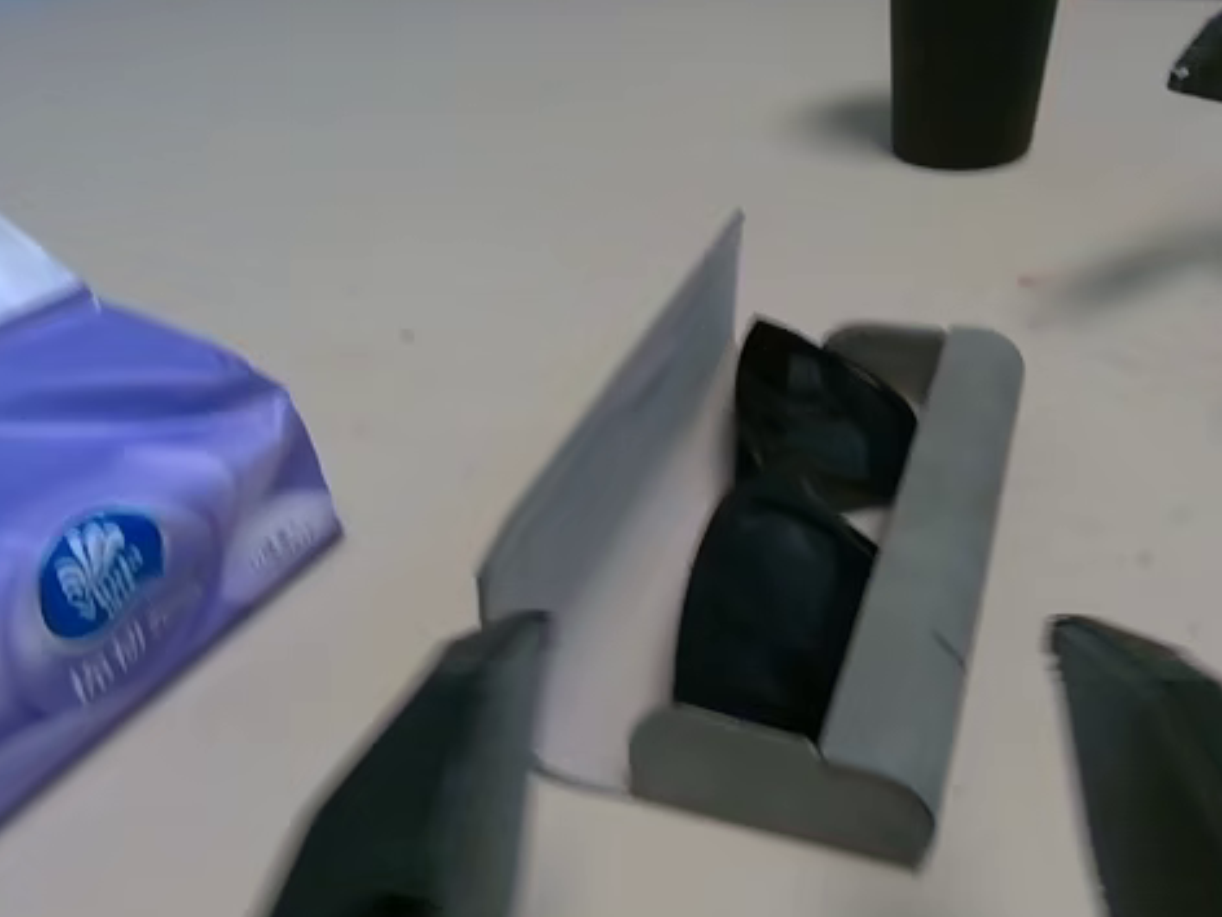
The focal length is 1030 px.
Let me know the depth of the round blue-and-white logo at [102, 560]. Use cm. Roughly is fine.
Approximately 20cm

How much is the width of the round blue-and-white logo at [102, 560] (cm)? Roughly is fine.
Approximately 2cm

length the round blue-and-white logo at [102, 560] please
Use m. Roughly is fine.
Approximately 0.03m

